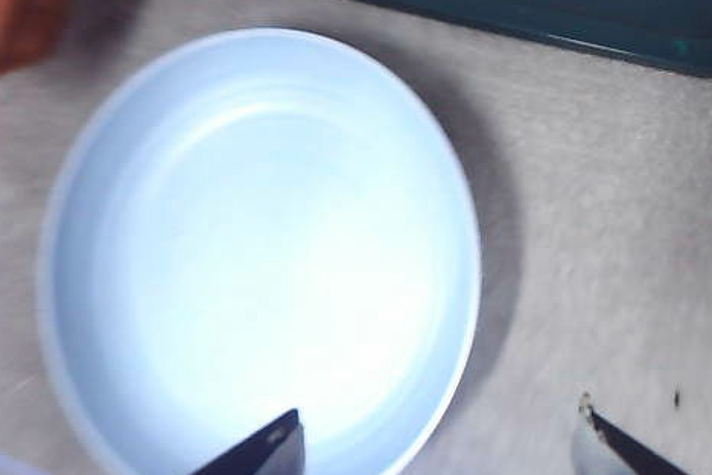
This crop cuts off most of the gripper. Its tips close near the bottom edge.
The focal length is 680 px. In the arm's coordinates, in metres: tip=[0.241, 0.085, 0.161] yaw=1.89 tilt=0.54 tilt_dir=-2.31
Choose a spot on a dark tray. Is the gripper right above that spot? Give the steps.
Dark tray: at (696, 3)
Going straight down, the gripper lands at: (547, 406)
Error right in the picture ≈ 0.055 m
Error up in the picture ≈ 0.148 m
Picture right, in the arm's axes = (cos(yaw), sin(yaw)) = (cos(1.89), sin(1.89)) = (-0.314, 0.949)
Picture up, in the arm's axes = (-sin(yaw), cos(yaw)) = (-0.949, -0.314)
Move = error right × picture right + error up × picture up = 0.055 × (-0.314, 0.949) + 0.148 × (-0.949, -0.314) = (-0.158, 0.006) m
Target = tip + move = (0.241, 0.085) + (-0.158, 0.006) = (0.083, 0.091) m
Distance to move = √((-0.158)² + 0.006²) = 0.158 m
Lined up (within 0.02 m)? 0.158 ≥ 0.02, so no
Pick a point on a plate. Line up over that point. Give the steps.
Plate: at (260, 236)
Going straight down, the gripper lands at: (547, 406)
Error right in the picture ≈ -0.125 m
Error up in the picture ≈ 0.071 m
Picture right, in the arm's axes = (cos(yaw), sin(yaw)) = (cos(1.89), sin(1.89)) = (-0.314, 0.949)
Picture up, in the arm's axes = (-sin(yaw), cos(yaw)) = (-0.949, -0.314)
Move = error right × picture right + error up × picture up = -0.125 × (-0.314, 0.949) + 0.071 × (-0.949, -0.314) = (-0.028, -0.141) m
Target = tip + move = (0.241, 0.085) + (-0.028, -0.141) = (0.213, -0.056) m
Distance to move = √((-0.028)² + (-0.141)²) = 0.144 m
Lined up to begin with (within 0.02 m)? 0.144 ≥ 0.02, so no
